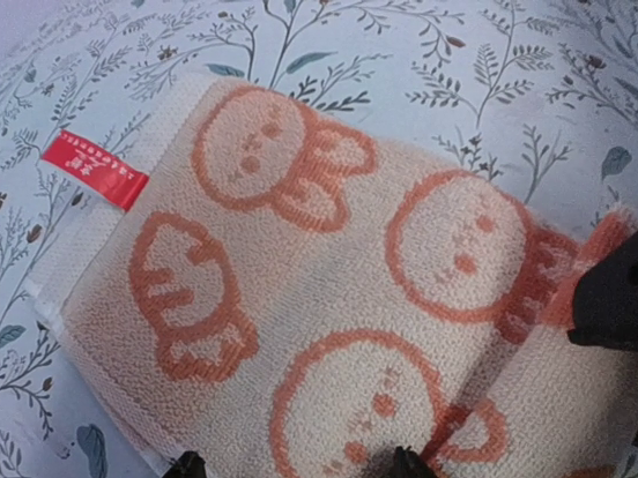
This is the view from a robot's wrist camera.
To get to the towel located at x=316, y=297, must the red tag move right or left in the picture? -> Right.
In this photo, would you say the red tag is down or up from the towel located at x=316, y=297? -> Up.
